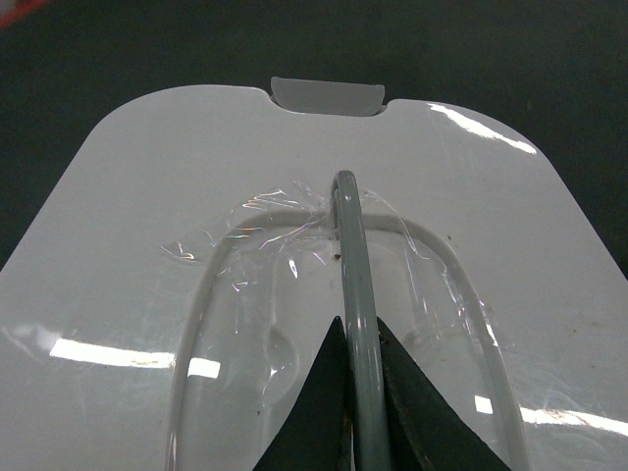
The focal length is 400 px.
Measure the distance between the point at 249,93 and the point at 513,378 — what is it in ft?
0.582

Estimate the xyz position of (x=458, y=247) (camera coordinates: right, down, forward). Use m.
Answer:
(0.053, 0.002, 0.154)

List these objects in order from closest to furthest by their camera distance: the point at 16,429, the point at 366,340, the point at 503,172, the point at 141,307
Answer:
the point at 366,340, the point at 16,429, the point at 141,307, the point at 503,172

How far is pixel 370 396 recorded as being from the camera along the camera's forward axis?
0.241ft

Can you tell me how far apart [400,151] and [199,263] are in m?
0.108

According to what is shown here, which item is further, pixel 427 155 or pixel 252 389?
pixel 427 155

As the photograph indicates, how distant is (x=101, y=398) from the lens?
4.27 inches

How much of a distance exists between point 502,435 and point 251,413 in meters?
0.071

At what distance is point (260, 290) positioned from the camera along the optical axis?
136mm

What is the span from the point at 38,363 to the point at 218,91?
15.1 centimetres

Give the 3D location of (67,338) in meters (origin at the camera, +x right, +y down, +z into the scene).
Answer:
(-0.077, 0.029, 0.119)

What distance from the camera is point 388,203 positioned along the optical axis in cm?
16.8

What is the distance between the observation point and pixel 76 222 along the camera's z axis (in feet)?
0.487

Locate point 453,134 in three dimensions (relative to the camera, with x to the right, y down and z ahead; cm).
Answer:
(6.7, -5.6, 20.2)

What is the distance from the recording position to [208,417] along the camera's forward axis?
4.28 inches

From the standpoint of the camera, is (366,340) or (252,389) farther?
(252,389)

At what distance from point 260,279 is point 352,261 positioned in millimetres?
55

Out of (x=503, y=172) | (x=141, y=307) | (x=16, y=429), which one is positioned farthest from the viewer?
(x=503, y=172)

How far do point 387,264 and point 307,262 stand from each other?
3.0 centimetres

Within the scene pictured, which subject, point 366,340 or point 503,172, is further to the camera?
point 503,172

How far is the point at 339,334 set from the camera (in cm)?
8.7

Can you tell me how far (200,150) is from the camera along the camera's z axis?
0.180 metres

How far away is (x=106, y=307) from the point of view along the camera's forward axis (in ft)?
0.416
